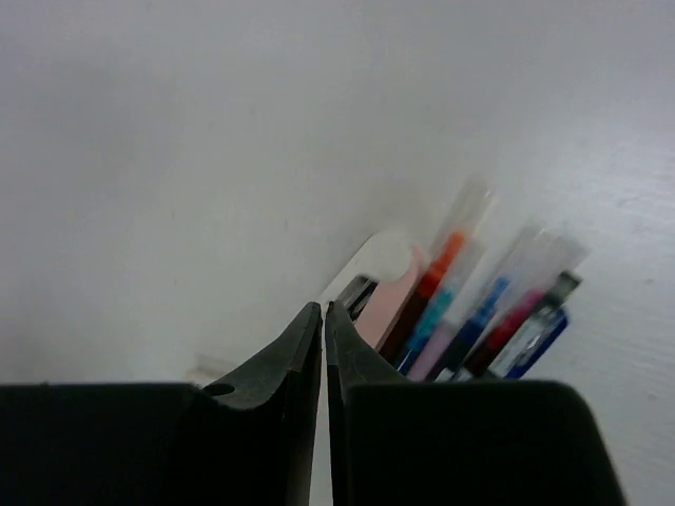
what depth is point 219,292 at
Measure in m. Roughly 0.27m.
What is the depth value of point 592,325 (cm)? I'd say 20cm.
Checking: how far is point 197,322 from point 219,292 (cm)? Close to 3cm.
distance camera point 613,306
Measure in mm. Depth: 195mm.
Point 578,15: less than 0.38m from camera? yes
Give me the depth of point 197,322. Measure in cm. Estimated at 28cm.
